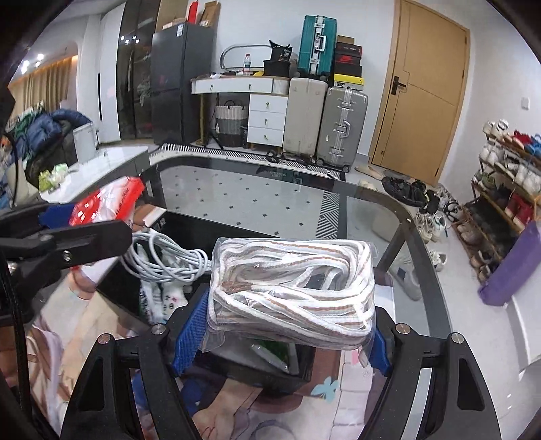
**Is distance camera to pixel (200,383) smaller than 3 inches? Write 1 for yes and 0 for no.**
0

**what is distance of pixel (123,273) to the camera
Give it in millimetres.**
148 millimetres

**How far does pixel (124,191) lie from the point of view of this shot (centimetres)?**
10.0 centimetres

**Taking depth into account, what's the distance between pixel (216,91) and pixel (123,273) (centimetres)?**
201.4 centimetres

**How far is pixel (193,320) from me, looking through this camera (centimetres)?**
8.4 centimetres

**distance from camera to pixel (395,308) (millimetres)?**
245 millimetres

